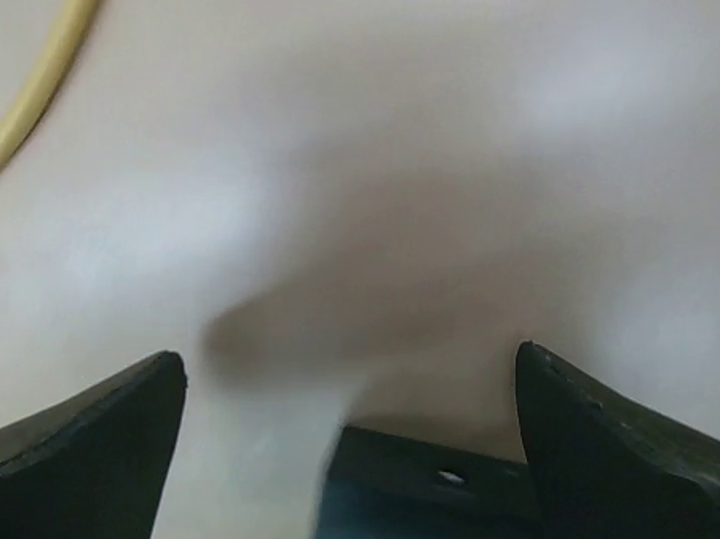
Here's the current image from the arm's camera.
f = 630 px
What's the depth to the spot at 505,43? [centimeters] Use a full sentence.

The spot at 505,43 appears at a camera distance of 13.4 cm.

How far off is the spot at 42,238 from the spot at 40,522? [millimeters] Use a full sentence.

The 3D distance between the spot at 40,522 and the spot at 42,238 comes to 95 mm.

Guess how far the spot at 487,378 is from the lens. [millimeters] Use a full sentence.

The range from the camera to the spot at 487,378 is 151 mm.

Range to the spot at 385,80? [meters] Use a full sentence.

The depth of the spot at 385,80 is 0.140 m.

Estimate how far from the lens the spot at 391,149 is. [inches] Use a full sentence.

The distance between the lens and the spot at 391,149 is 5.6 in.

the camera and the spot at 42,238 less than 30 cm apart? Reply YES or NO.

YES.

